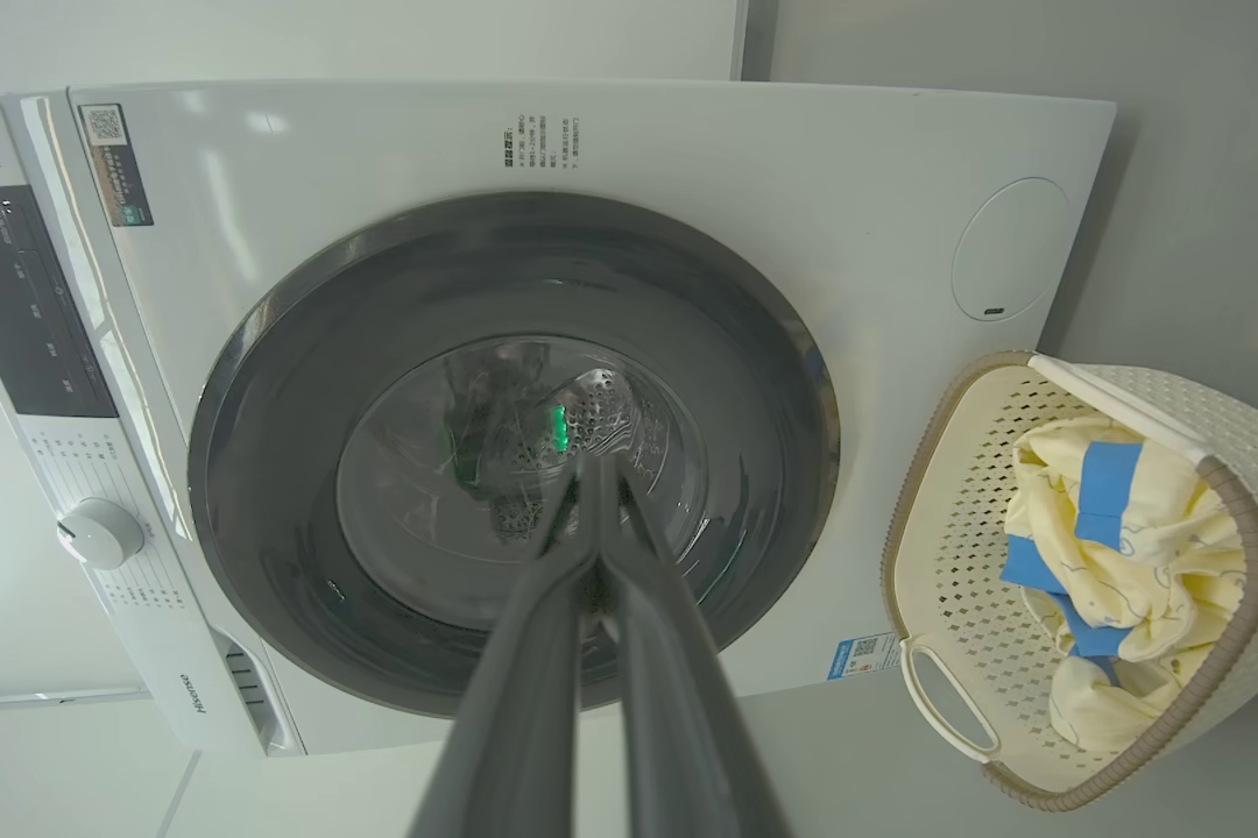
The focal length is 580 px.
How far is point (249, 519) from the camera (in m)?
0.38
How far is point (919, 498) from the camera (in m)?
0.47
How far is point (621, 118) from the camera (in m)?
0.32
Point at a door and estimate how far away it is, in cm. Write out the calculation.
Location: (276, 466)
Endpoints: (194, 519), (822, 365)
Apparent size = √((822 − 194)² + (519 − 365)²) = 647 px
Real size ≈ 41.4 cm
Distance = focal length × real size ÷ apparent size = 580 × 41.4 ÷ 647 = 37.1 cm
